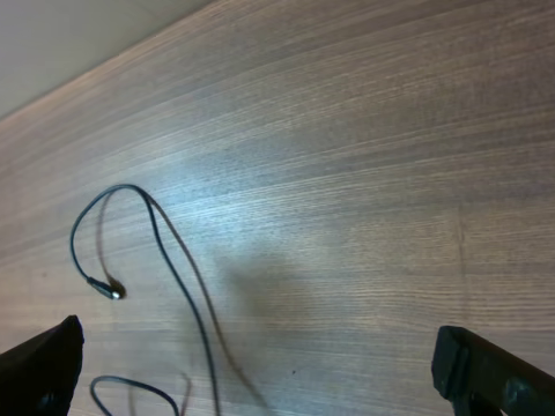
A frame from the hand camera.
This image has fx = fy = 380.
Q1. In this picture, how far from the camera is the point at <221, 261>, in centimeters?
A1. approximately 42.7 centimeters

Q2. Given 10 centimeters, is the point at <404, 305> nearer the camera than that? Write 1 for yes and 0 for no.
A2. 0

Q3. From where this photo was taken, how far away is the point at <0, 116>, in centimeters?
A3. approximately 65.9 centimeters

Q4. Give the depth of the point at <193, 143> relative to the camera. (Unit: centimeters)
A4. approximately 45.0 centimeters

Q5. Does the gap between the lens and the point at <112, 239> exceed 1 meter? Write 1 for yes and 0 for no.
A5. 0

